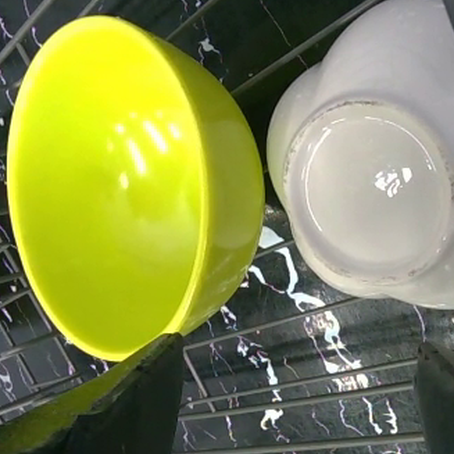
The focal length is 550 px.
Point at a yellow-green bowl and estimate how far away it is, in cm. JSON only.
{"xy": [136, 196], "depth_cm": 21.6}
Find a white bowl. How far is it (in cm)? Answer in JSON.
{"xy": [386, 168], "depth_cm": 14.0}
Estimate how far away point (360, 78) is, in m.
0.145
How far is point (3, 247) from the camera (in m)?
0.359
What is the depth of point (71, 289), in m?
0.204
